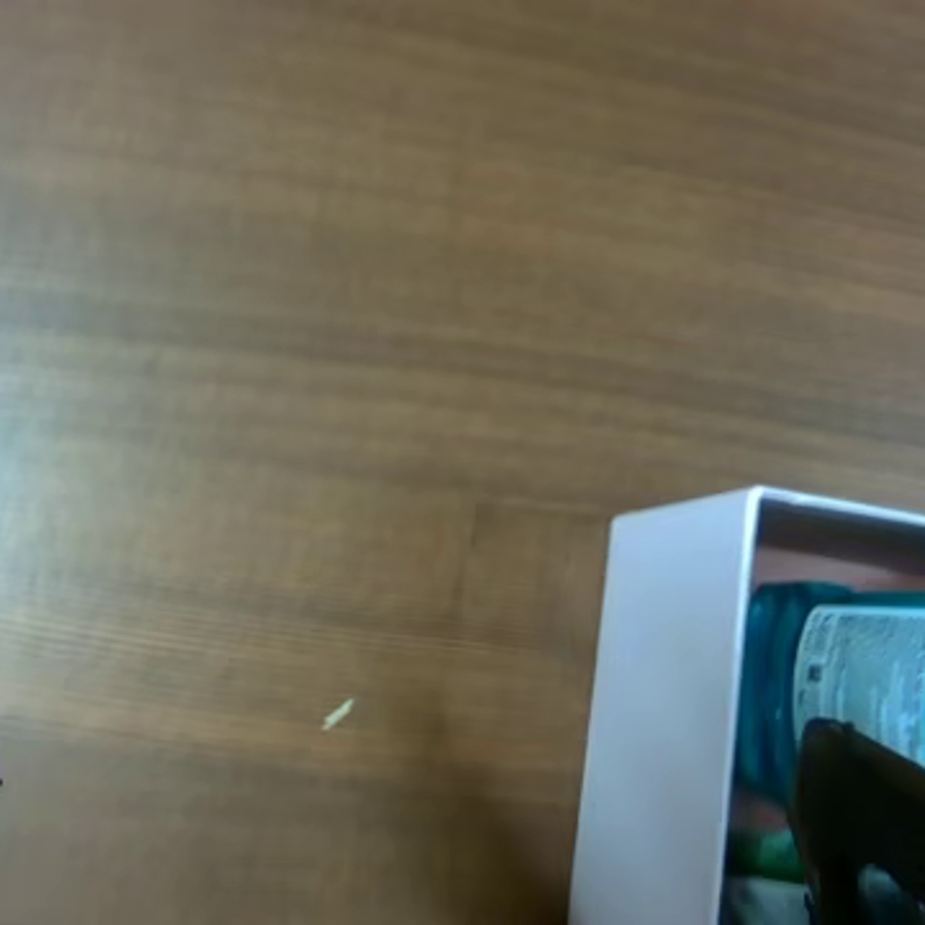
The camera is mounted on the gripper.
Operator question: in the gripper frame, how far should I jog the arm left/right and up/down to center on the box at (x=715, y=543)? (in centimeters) Right by 9.1 centimeters, down by 5.0 centimeters.
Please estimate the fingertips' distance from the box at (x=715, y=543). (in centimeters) 16.6 centimeters.
